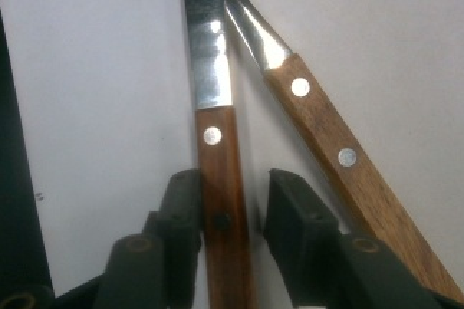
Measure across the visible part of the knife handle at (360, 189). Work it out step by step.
True size ≈ 1.3 cm
Endpoints: (344, 201), (379, 177)
Apparent size = √((379 - 344)² + (201 - 177)²) = 42 px
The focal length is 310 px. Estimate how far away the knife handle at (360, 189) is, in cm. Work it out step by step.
Depth = focal length × true size / apparent size = 310 × 1.3 / 42 = 9.6 cm
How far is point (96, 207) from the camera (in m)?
0.112
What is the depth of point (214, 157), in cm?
10.0
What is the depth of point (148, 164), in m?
0.112
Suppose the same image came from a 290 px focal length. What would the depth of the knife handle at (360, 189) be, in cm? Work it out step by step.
Depth = focal length × true size / apparent size = 290 × 1.3 / 42 = 9.0 cm
